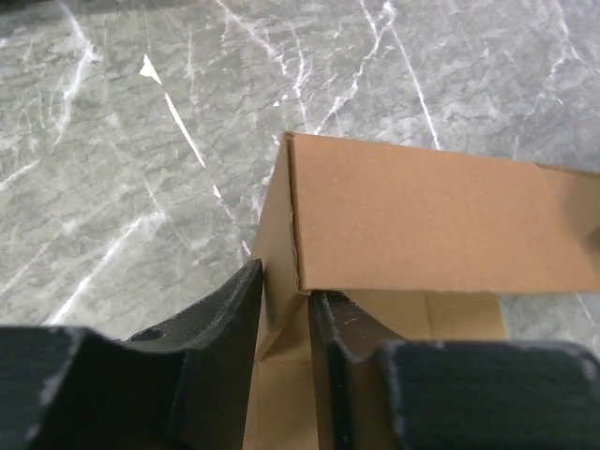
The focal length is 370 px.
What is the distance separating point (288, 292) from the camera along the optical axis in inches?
4.54

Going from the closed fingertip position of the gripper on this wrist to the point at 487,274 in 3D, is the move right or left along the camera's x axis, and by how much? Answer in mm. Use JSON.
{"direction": "right", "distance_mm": 71}

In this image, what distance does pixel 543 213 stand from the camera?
146 mm

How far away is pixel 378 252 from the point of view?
116 mm

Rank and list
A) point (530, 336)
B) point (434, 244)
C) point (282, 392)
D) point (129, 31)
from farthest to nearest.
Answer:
point (129, 31)
point (530, 336)
point (282, 392)
point (434, 244)

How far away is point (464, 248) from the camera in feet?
0.417

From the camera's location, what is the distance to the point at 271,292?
0.139 m

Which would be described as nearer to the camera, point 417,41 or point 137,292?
point 137,292

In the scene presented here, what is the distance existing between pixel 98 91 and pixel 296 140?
0.178 metres

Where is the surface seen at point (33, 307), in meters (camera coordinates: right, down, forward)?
(-0.130, 0.039, 0.178)

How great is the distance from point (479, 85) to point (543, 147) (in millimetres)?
77

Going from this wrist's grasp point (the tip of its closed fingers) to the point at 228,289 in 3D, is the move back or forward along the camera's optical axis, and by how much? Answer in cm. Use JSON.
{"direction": "back", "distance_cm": 3.9}

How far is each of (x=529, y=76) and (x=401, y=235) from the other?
0.334 meters

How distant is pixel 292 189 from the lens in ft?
0.389

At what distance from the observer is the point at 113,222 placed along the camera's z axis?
0.668 ft

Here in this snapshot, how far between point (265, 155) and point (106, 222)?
4.14 inches

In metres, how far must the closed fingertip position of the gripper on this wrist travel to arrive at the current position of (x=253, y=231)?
0.076

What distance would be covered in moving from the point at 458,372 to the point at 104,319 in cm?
19.0

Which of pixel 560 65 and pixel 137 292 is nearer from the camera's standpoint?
pixel 137 292

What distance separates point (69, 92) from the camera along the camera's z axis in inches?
9.08

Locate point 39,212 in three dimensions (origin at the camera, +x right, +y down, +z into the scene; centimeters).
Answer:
(-14.0, -0.8, 19.6)

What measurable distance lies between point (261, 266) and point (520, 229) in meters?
0.101

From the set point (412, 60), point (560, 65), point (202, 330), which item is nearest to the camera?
point (202, 330)

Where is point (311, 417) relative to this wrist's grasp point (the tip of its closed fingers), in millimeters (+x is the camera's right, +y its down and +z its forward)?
(12, 78, 34)

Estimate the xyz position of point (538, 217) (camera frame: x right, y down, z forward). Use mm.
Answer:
(95, -4, 144)

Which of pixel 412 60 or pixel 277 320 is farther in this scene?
pixel 412 60

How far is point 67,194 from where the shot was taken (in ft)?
0.668
